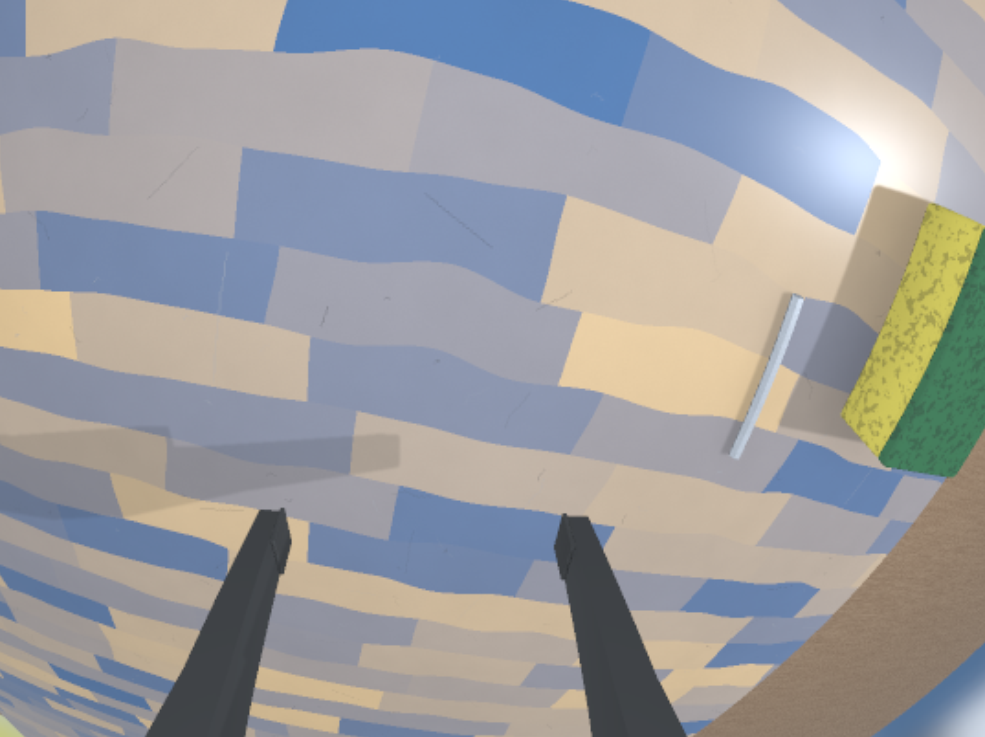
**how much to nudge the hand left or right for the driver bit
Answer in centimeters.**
13.8 centimetres to the right.

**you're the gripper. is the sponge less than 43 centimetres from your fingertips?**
Yes.

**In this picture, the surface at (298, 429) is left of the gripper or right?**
Left.

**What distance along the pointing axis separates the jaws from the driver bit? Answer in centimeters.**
4.7 centimetres.

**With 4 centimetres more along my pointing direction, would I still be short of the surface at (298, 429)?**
Yes.

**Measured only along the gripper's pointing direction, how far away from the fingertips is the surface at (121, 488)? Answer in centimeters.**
5.8 centimetres.

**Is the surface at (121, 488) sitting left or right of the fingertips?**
Left.

